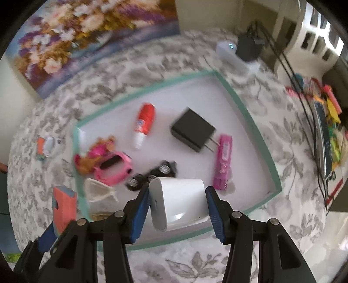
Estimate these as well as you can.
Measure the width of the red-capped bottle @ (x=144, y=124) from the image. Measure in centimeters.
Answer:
Roughly 2.5 centimeters
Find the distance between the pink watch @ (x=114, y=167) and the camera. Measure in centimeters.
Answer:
Roughly 19.7 centimeters
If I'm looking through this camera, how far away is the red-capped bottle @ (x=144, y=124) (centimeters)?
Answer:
Roughly 19.2 centimeters
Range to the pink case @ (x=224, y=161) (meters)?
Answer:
Roughly 0.176 meters
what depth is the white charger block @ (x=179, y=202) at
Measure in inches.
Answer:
Roughly 3.8 inches
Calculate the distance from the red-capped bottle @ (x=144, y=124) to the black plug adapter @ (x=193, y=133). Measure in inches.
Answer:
Roughly 2.9 inches
